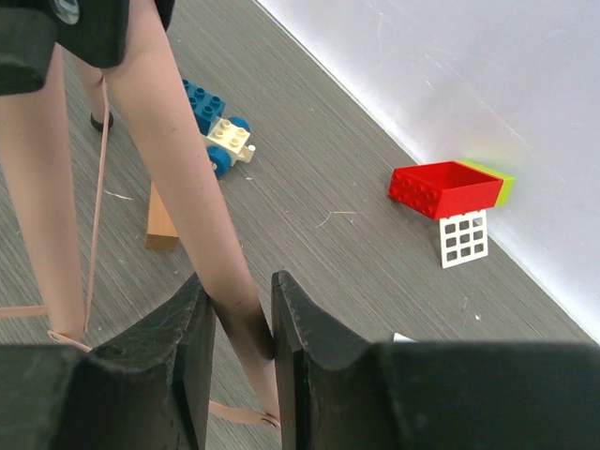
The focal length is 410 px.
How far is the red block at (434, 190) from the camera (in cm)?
41.4
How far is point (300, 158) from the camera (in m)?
0.429
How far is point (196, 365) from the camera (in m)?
0.098
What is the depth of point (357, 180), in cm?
44.0
